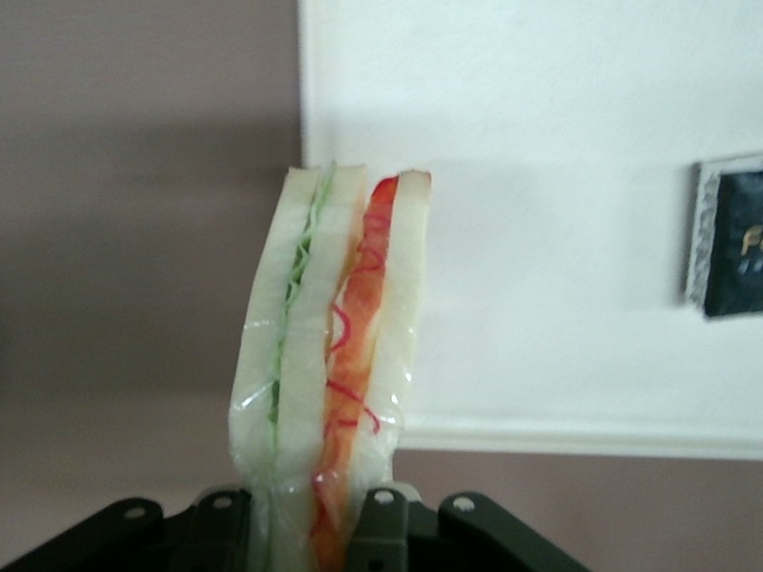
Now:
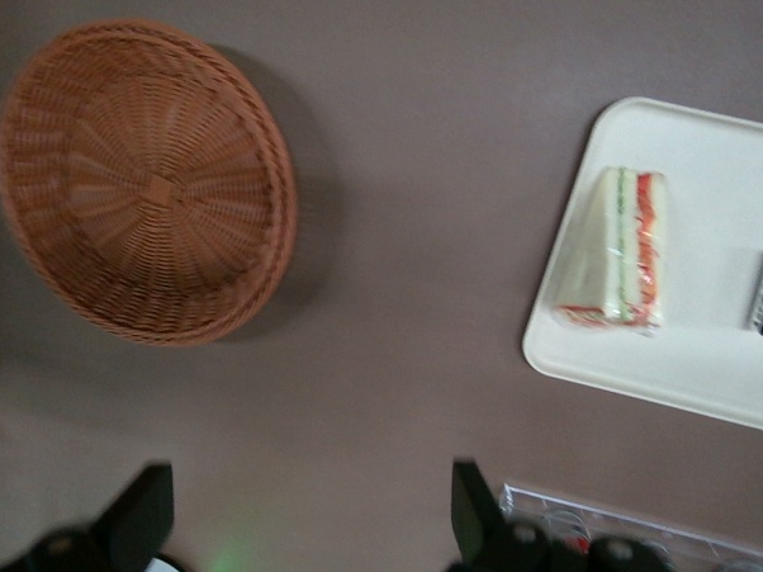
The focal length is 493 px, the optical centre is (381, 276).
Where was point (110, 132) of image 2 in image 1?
out of view
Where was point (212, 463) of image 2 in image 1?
out of view
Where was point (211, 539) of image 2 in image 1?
out of view
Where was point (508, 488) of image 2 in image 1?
out of view
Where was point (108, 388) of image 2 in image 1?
out of view
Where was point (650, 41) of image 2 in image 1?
out of view
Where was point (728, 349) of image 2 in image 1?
[649, 339]
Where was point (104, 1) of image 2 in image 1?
out of view
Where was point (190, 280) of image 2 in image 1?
out of view
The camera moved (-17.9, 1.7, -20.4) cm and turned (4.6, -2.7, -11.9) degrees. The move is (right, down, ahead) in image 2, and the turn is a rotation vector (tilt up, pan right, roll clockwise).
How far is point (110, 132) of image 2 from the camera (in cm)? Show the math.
Match in image 1: out of view, so can't triangulate
Depth ≈ 47.7 cm
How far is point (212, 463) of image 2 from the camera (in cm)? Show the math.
Match in image 1: out of view, so can't triangulate
Depth ≈ 57.5 cm
